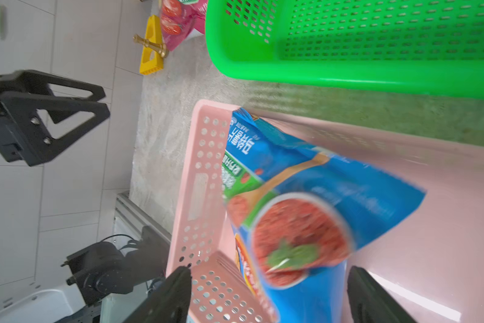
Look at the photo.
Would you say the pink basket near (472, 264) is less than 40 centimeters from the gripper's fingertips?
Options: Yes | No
Yes
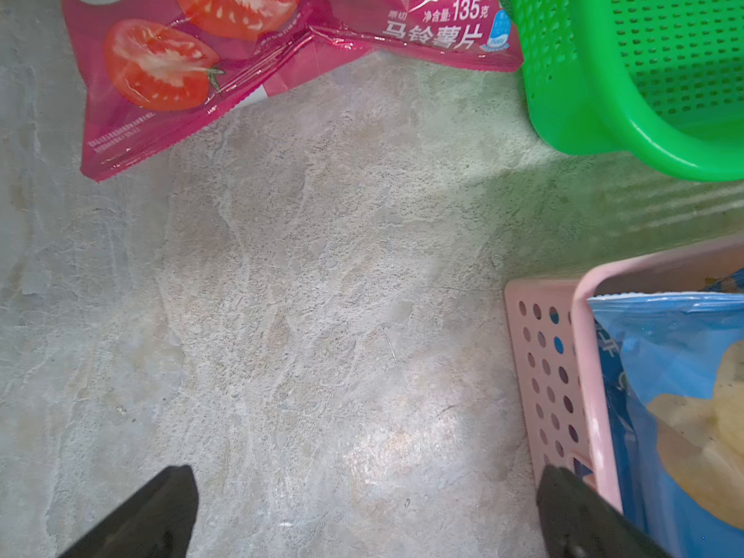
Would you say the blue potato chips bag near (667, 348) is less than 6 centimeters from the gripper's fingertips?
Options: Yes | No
No
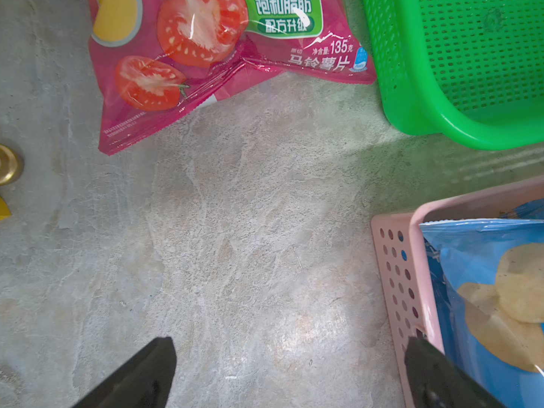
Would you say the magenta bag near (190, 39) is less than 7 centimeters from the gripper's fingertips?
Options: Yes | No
No
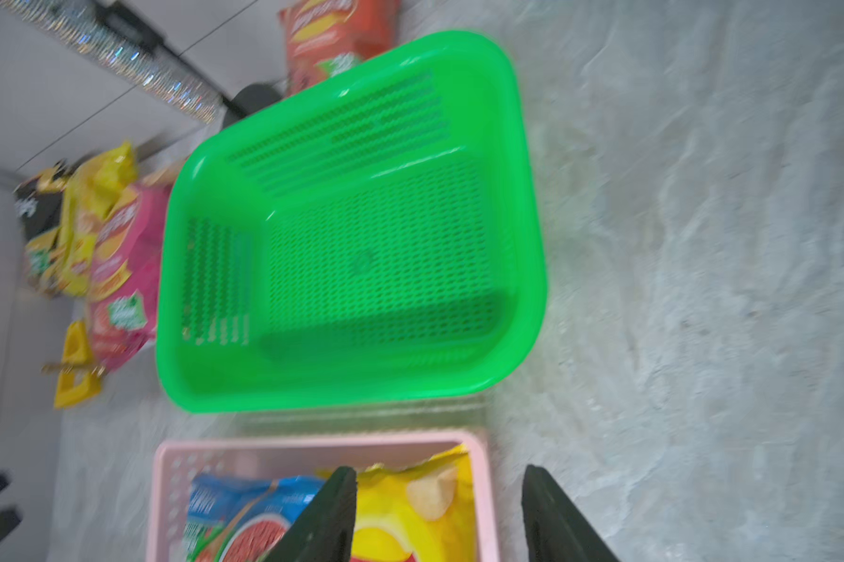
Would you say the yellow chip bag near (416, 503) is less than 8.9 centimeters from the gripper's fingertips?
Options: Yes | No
No
